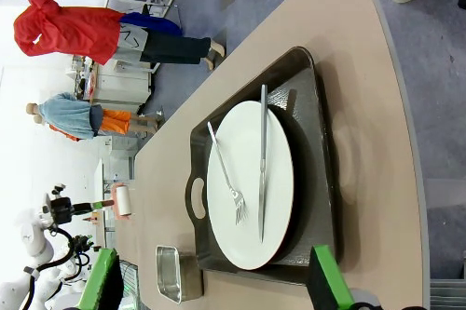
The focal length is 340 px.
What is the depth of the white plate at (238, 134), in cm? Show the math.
Actual size ≈ 25.4 cm
Edge pixels: (250, 101), (250, 269)
Size in the image = 269 − 101 = 168 px
Depth = focal length × actual size / size in the image = 340 × 25.4 / 168 = 51.4 cm
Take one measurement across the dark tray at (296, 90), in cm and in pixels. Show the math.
Actual size ≈ 29.2 cm
Edge pixels: (252, 80), (267, 279)
Size in the image = √((267 − 252)² + (279 − 80)²) = 200 px
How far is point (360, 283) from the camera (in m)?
0.33
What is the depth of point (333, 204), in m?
0.35
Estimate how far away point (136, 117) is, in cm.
356.4
